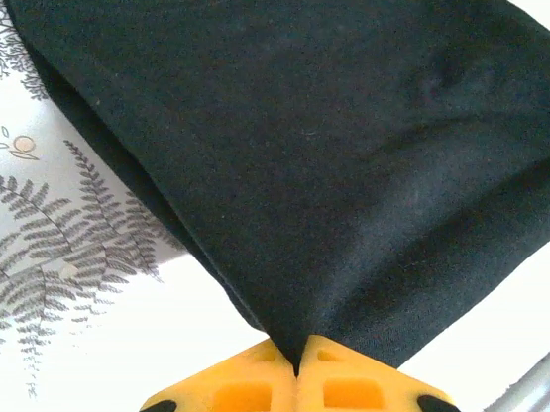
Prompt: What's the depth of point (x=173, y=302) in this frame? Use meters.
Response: 0.183 m

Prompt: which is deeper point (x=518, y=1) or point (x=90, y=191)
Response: point (x=518, y=1)

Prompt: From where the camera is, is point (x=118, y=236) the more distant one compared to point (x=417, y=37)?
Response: no

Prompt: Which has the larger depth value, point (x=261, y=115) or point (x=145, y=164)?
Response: point (x=261, y=115)

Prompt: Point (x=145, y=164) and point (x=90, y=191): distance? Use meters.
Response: 0.030 m

